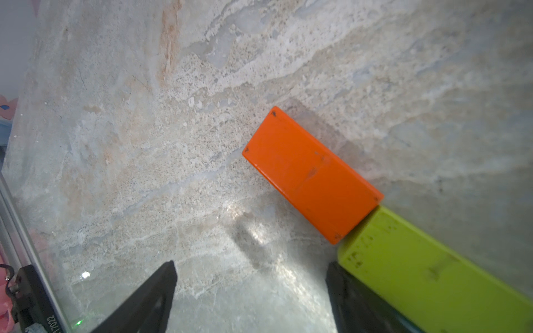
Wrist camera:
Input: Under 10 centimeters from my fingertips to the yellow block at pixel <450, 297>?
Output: Yes
